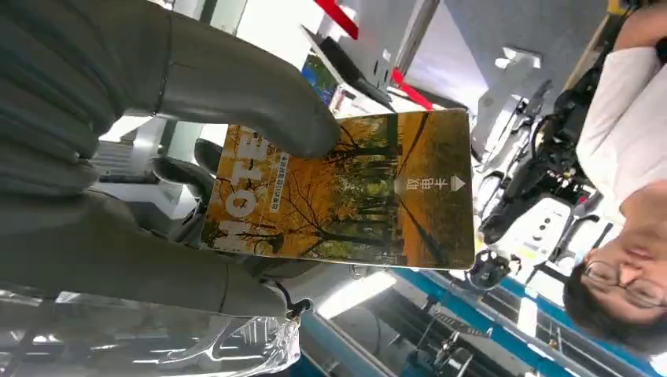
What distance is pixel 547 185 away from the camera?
5.715ft

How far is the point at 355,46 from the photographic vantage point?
122.2cm

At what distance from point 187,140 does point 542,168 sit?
2866mm

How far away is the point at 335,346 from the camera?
2423 mm

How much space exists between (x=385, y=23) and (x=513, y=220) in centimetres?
119.1

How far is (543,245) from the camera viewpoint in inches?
68.34

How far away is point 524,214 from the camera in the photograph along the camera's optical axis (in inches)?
67.54

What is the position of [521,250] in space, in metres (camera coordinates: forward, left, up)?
(1.758, -0.980, -0.308)

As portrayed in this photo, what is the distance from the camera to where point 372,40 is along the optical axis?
119.1 cm

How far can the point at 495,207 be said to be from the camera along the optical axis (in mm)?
1881

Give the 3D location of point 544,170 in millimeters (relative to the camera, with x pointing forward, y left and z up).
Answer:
(1704, -1066, 107)

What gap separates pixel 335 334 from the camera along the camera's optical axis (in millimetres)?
2437

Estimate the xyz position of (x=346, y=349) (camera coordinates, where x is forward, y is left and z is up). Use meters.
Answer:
(2.372, -0.090, -1.114)

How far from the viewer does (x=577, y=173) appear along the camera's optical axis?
163.7 cm
